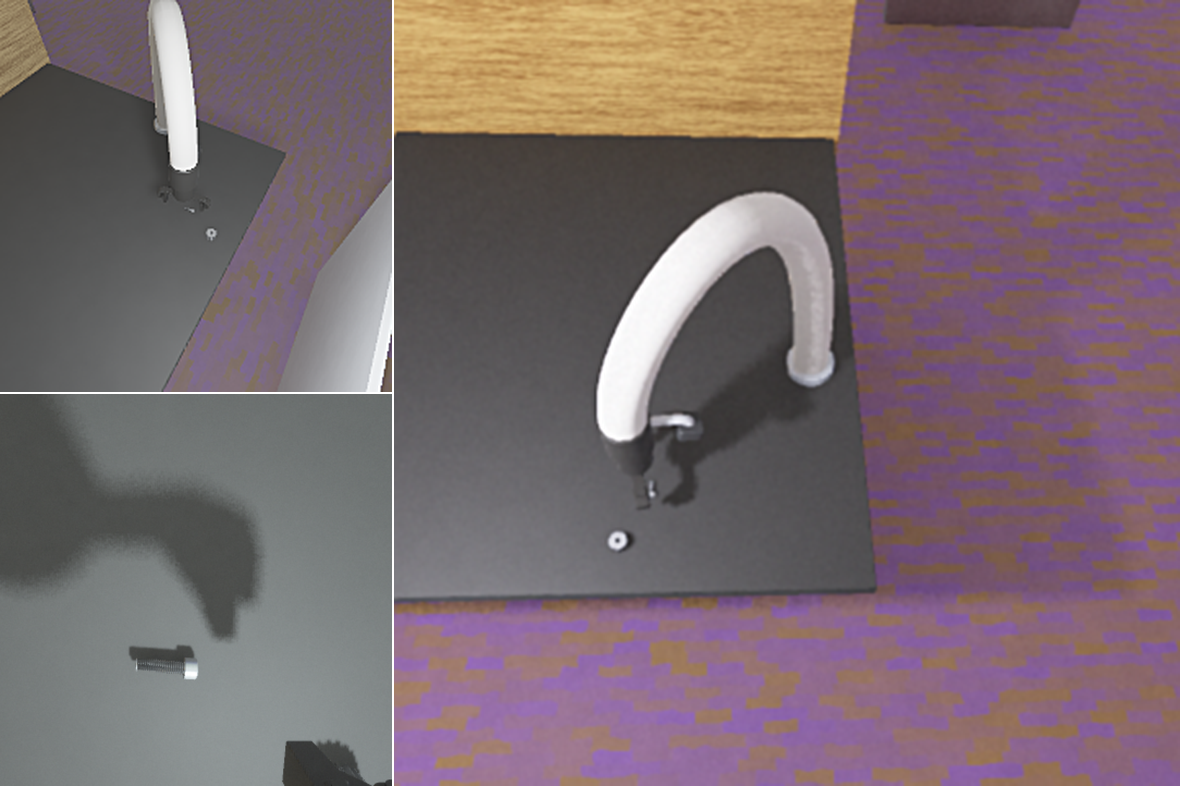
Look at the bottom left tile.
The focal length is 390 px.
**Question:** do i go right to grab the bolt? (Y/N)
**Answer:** Y

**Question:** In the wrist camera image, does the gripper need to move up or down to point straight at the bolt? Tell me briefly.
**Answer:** Up in the wrist-cam view.

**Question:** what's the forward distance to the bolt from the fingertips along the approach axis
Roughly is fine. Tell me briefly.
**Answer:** 0.04 meters or so.

